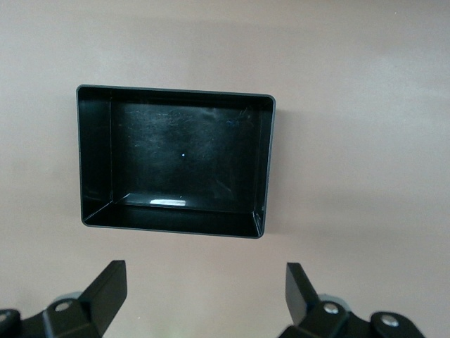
how far left or right do the fingers have to go to be in line with the glossy black box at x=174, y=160
I need it in cm.
The side offset from the fingertips to the glossy black box works out to 9 cm to the left.
Am I supposed to move up or down in my camera frame to point at the glossy black box?
To be aimed dead at the glossy black box, I should move in my camera view up.
How far in front of the end effector tip, along its axis, is the glossy black box, in cm?
The forward distance from the fingertips along the gripper's axis to the glossy black box is 40 cm.
